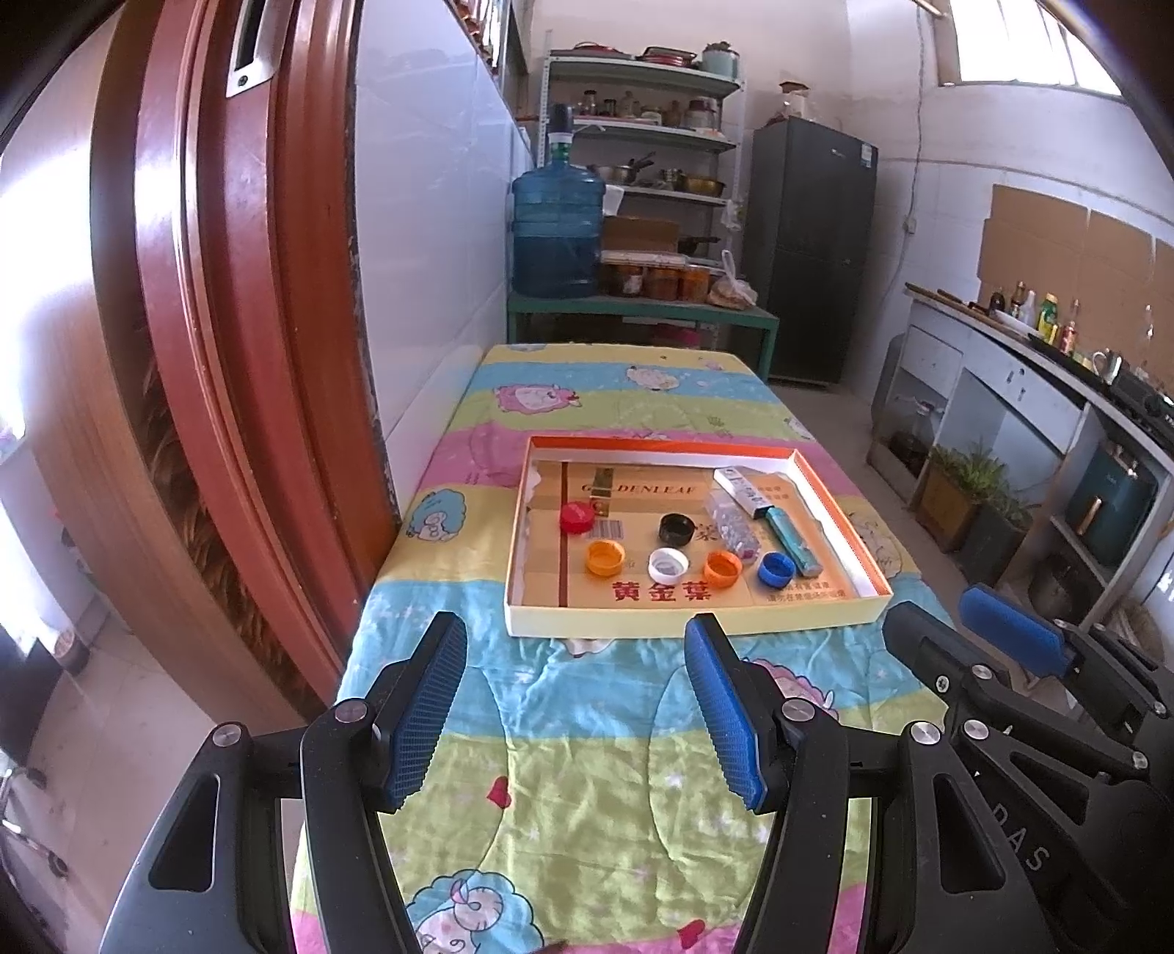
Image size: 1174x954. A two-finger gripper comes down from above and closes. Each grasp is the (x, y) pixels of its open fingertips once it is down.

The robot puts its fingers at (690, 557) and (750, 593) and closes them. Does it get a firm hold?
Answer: Yes

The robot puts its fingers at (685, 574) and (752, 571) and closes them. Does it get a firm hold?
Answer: No

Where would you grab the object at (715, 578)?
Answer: [[691, 564], [749, 584]]

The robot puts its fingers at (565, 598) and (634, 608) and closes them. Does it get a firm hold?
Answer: No

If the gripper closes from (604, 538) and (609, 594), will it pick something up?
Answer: Yes

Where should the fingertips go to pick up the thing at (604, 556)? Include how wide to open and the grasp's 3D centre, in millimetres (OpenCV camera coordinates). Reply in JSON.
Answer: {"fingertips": [[571, 561], [635, 567]], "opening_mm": 51, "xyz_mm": [20, 49, 359]}

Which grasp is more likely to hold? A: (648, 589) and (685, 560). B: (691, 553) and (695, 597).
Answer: A

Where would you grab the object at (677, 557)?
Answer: [[633, 547], [702, 600]]

